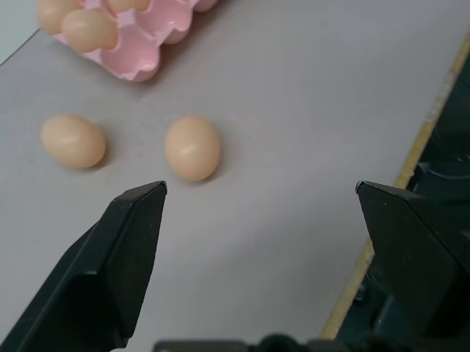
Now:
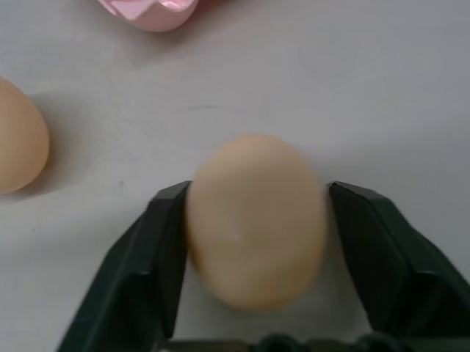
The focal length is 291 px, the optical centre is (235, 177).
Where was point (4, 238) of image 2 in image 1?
[94, 187]
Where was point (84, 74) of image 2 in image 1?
[111, 109]
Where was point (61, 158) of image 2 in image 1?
[110, 149]
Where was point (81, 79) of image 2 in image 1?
[111, 112]
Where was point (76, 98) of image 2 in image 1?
[110, 121]
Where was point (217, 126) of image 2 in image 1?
[179, 119]
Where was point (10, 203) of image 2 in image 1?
[92, 173]
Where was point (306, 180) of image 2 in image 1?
[214, 129]
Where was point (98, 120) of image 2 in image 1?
[123, 129]
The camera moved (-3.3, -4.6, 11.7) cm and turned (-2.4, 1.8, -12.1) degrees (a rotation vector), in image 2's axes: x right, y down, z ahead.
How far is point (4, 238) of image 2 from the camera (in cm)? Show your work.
Same point in image 1: (94, 187)
Lens distortion: small
Without the rotation = (94, 187) rotated by (2.4, -1.8, 12.1) degrees = (85, 144)
Disparity in y = 144 - 238 = -94 px
Pixels from centre = 144 - 177 = -33 px
Depth = (focal length · move down - pixels from centre · move ahead) / disparity = (291 · (-4.6) - (-33) · 11.7) / (-94) = (-1338.6 - (-386.1)) / (-94) = -952.5 / (-94) = 10.1 cm
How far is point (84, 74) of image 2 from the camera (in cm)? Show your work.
Same point in image 1: (111, 109)
Lens distortion: small
Without the rotation = (111, 109) rotated by (2.4, -1.8, 12.1) degrees = (117, 69)
Disparity in x = 117 - 84 = 33 px
Pixels from centre = 117 - 235 = -118 px
Depth = (focal length · move right - pixels from centre · move ahead) / disparity = (291 · (-3.3) - (-118) · 11.7) / 33 = (-960.3 - (-1380.6)) / 33 = 420.3 / 33 = 12.7 cm
